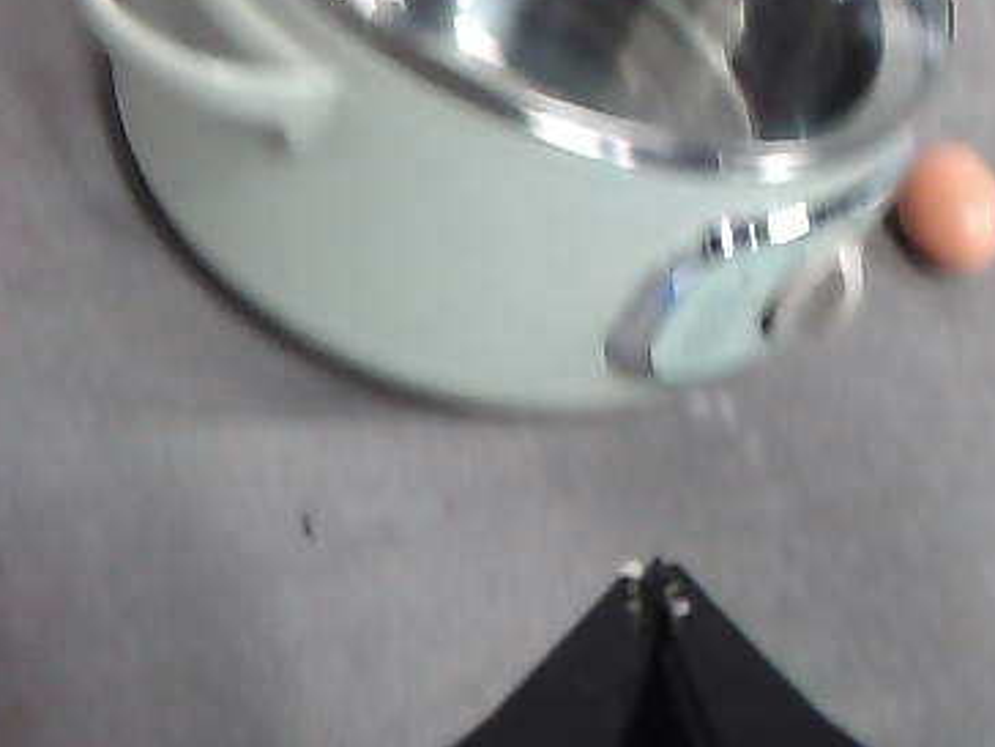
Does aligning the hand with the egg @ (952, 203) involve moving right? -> Yes.
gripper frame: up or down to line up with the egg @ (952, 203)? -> Down.
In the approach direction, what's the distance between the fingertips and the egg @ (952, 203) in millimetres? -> Approx. 407 mm.
